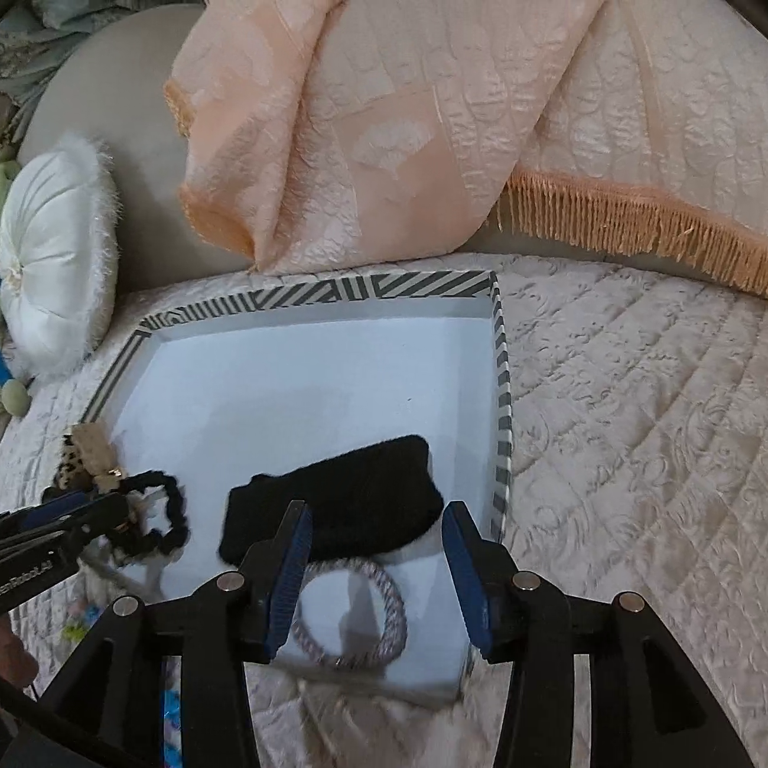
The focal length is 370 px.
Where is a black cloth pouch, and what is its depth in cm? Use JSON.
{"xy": [373, 500], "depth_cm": 14.7}
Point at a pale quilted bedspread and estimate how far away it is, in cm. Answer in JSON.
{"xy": [678, 412], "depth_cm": 15.6}
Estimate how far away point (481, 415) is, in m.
0.19
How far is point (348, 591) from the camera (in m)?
0.16
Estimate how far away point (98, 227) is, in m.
0.31
